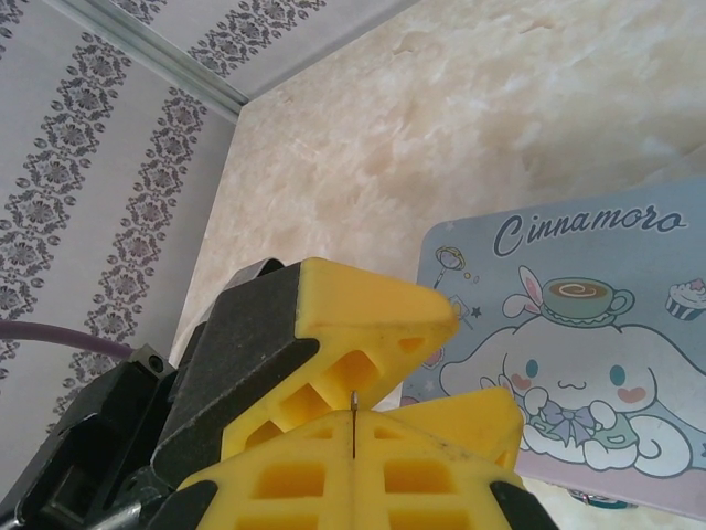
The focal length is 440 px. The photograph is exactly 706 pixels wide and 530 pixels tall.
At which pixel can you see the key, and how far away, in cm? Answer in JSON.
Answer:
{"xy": [354, 402], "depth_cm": 9.6}

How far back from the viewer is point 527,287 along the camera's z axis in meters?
0.21

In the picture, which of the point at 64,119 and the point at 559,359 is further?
the point at 64,119

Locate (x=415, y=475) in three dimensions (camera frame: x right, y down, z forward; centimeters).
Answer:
(1.0, 3.5, 7.3)

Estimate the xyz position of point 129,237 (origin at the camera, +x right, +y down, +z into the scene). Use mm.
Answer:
(-340, -48, 656)

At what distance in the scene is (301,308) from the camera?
0.09m

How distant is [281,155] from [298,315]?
529mm

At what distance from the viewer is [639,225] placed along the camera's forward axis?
0.18 meters

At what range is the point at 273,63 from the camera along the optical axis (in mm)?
685

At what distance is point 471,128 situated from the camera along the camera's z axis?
36.9cm

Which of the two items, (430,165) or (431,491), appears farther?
(430,165)

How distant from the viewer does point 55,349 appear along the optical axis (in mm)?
577

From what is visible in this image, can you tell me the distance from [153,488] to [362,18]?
609mm

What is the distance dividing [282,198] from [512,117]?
0.979 ft

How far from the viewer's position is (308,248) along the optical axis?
475mm

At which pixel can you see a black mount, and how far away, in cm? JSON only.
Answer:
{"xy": [245, 354], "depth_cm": 9.1}

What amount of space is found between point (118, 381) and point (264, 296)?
46mm

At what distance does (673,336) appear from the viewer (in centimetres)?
16.5

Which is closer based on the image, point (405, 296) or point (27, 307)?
point (405, 296)
